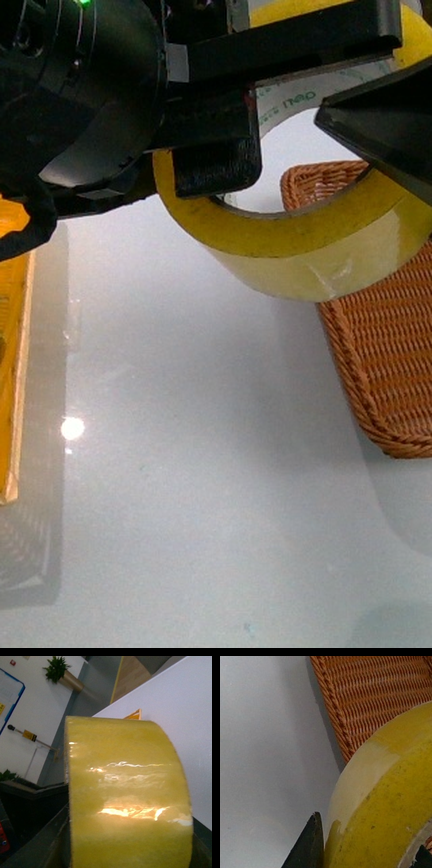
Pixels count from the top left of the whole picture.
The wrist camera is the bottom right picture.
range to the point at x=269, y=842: 33.8 centimeters
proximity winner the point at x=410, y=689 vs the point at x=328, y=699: the point at x=328, y=699
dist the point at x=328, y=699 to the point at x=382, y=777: 29.0 centimeters
